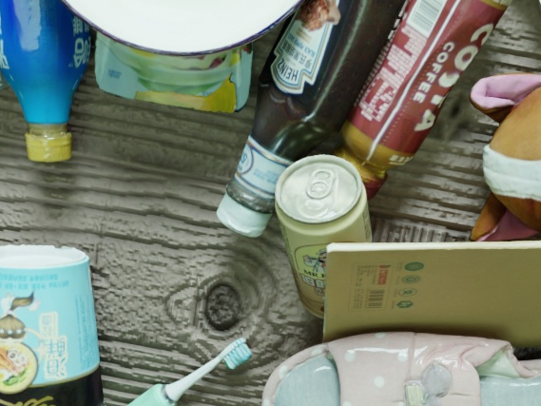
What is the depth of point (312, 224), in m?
0.554
